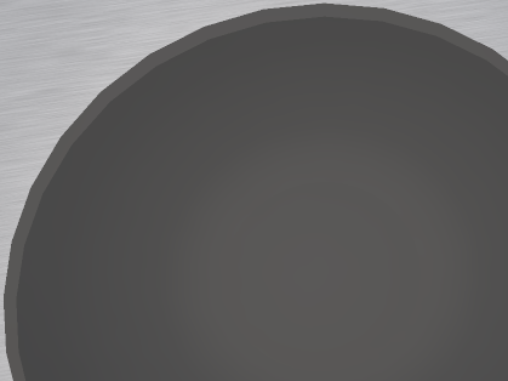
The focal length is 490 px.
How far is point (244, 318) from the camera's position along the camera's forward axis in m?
0.172

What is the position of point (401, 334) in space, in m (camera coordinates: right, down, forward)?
(0.054, 0.052, 0.168)

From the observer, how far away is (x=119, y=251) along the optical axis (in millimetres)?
153

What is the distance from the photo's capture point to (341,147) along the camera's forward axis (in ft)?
0.519

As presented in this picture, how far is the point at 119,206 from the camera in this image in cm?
14.7

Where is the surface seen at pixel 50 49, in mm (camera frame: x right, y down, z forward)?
(-63, -45, 169)

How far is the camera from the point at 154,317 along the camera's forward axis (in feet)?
0.537

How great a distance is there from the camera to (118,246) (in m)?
0.152

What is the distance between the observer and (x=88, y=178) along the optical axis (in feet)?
0.441

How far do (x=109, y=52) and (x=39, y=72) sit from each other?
2.3 cm

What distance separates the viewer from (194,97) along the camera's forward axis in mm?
136

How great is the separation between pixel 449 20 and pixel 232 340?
13.3cm

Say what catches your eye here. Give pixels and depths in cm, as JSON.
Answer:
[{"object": "bowl", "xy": [320, 266], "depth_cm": 16.7}]
